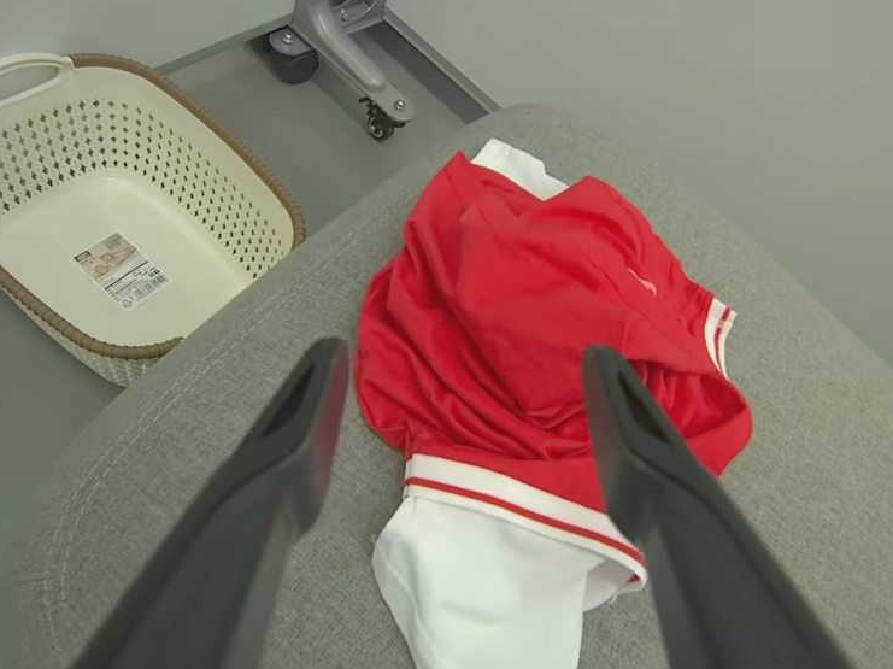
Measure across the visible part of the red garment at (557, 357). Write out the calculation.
Actual size ≈ 20.7 cm
Edges: (370, 286), (750, 431)
Size in the image = √((750 − 370)² + (431 − 286)²) = 407 px
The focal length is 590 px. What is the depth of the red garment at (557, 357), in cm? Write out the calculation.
Depth = focal length × actual size / size in the image = 590 × 20.7 / 407 = 30.0 cm
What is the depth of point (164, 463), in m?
0.254
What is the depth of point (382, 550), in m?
0.236
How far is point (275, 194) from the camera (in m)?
0.560
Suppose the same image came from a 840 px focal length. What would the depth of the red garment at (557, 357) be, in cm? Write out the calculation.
Depth = focal length × actual size / size in the image = 840 × 20.7 / 407 = 42.7 cm
